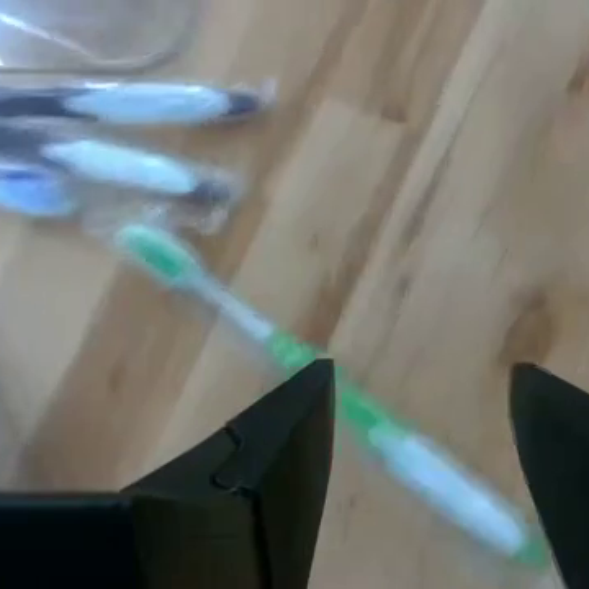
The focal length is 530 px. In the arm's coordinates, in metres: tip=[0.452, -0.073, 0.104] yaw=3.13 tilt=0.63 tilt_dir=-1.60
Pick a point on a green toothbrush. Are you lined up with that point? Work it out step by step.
Green toothbrush: pixel (421, 465)
Spot straight below the gripper: (399, 416)
Offset right in the picture ≈ 0.007 m
Offset up in the picture ≈ -0.017 m
Picture right, in the arm's axes = (cos(yaw), sin(yaw)) = (cos(3.13), sin(3.13)) = (-1.000, 0.012)
Picture up, in the arm's axes = (-sin(yaw), cos(yaw)) = (-0.012, -1.000)
Move = offset right * picture right + offset up * picture up = 0.007 * (-1.000, 0.012) + (-0.017) * (-0.012, -1.000) = (-0.007, 0.017) m
Target = tip + move = (0.452, -0.073) + (-0.007, 0.017) = (0.445, -0.056) m
Length of the move = sqrt((-0.007)^2 + 0.017^2) = 0.018 m
Lined up (within 0.02 m)? 0.018 < 0.02, so yes
